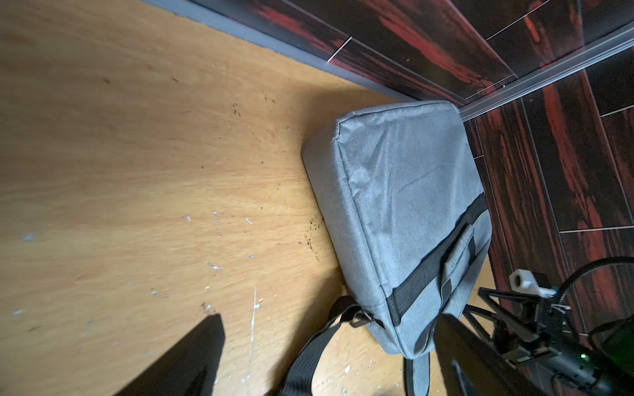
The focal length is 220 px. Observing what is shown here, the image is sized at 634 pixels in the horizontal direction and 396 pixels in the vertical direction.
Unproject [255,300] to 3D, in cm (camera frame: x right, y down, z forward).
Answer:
(-6.4, 9.6, 22.1)

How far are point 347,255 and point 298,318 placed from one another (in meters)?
0.09

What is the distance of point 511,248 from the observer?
61.0 centimetres

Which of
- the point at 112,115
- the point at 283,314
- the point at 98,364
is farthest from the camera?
the point at 283,314

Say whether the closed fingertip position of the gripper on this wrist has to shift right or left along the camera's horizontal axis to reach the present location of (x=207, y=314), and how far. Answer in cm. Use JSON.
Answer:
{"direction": "left", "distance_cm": 9.8}

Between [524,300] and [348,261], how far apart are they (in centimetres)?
30.6

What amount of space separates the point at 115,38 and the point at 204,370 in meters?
0.26

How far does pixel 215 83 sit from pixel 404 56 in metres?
0.32

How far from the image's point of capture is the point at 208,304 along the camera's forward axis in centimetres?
19.5

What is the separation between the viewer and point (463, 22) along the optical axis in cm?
33.2

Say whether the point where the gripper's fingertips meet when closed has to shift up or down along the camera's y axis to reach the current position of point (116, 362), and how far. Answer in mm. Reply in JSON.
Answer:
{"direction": "down", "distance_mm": 57}

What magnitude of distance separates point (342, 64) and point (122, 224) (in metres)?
0.36

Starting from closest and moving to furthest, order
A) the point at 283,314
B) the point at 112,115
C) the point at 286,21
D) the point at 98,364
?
the point at 98,364 < the point at 112,115 < the point at 283,314 < the point at 286,21

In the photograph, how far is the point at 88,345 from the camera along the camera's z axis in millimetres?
148

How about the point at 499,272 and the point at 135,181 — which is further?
the point at 499,272

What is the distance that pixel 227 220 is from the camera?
220 millimetres

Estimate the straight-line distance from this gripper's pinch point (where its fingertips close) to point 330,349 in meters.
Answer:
0.20

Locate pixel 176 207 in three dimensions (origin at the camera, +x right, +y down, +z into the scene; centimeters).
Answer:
(-12.5, 0.8, 19.5)

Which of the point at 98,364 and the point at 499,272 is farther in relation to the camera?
the point at 499,272

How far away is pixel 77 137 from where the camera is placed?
0.17 m

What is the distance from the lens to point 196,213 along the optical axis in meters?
0.20

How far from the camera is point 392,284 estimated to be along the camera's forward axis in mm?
259

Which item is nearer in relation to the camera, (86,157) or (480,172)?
(86,157)

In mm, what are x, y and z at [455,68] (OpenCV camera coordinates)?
(279, -249, 454)

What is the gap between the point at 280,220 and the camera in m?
0.26

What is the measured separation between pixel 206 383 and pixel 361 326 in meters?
0.26

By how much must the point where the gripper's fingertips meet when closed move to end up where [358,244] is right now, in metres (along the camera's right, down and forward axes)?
(0.043, -0.002, 0.152)
